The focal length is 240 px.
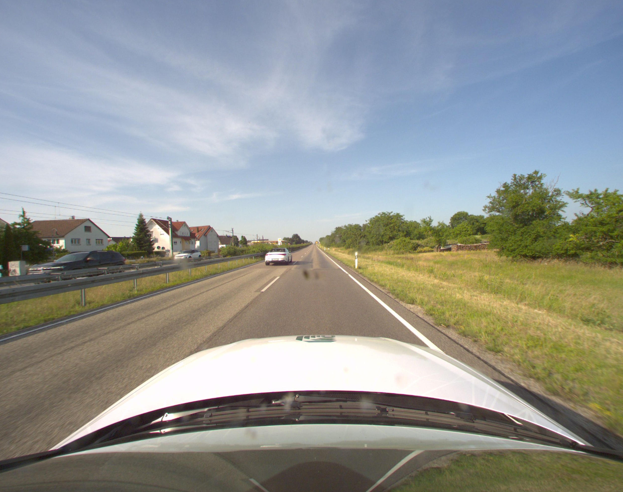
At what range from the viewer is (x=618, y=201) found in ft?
40.5

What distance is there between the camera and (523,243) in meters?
17.0

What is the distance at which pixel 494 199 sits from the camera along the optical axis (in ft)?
64.8

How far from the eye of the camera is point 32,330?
4.64 m

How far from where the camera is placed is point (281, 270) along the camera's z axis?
15.0 meters

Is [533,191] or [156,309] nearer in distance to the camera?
[156,309]

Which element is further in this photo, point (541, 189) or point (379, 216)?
point (379, 216)

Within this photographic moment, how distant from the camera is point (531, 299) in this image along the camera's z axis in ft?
25.5

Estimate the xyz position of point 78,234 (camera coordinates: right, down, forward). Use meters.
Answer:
(-49.30, -2.29, 50.92)

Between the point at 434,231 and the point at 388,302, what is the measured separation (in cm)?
4323

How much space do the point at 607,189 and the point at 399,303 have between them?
16.9 metres

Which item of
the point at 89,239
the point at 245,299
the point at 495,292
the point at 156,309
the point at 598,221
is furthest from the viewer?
the point at 89,239

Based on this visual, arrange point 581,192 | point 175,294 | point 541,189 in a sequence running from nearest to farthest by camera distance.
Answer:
point 175,294
point 581,192
point 541,189

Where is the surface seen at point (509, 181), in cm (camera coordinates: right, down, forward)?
(1617, -524, 1960)

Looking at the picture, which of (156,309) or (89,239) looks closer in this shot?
(156,309)

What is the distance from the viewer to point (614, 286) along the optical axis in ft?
33.8

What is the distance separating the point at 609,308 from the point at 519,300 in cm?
284

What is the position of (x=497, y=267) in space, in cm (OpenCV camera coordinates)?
(1300, 151, 1679)

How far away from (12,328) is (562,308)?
1339cm

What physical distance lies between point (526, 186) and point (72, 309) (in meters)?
27.9

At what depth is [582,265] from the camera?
584 inches

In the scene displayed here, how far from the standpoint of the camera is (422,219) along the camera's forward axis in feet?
150

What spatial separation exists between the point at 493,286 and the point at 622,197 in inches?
403
